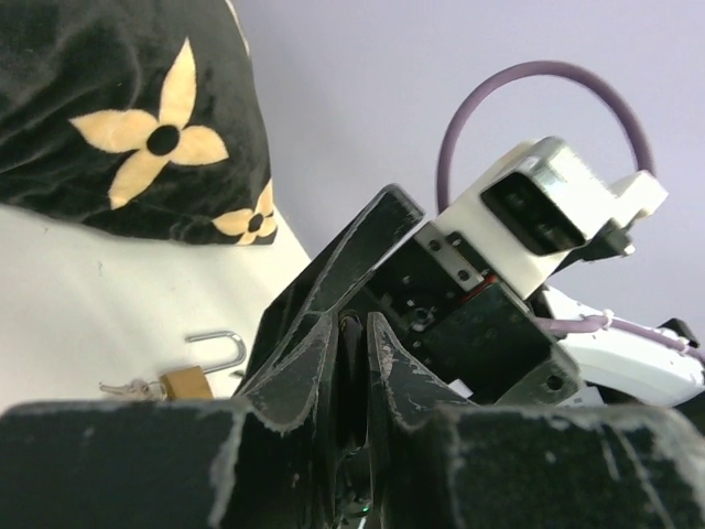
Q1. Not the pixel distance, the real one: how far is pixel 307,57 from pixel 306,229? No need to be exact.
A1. 307 mm

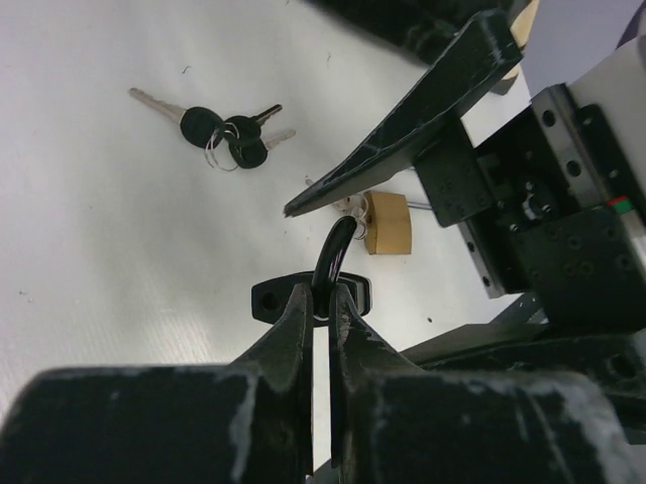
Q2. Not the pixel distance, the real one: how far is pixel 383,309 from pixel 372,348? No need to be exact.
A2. 267 mm

